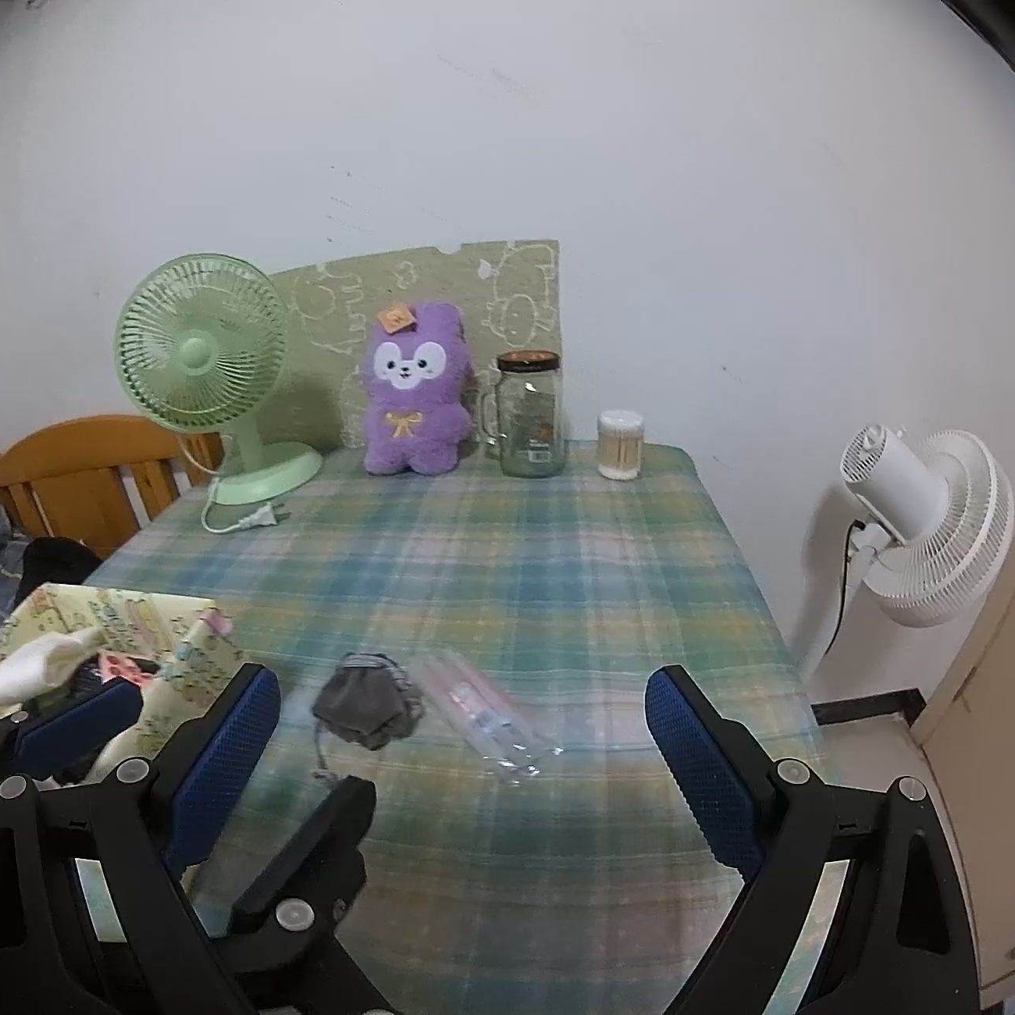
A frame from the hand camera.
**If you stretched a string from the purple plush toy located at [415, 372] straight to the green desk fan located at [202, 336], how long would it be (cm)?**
25.6

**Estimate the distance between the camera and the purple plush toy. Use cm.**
55.4

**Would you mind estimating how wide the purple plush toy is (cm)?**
12.1

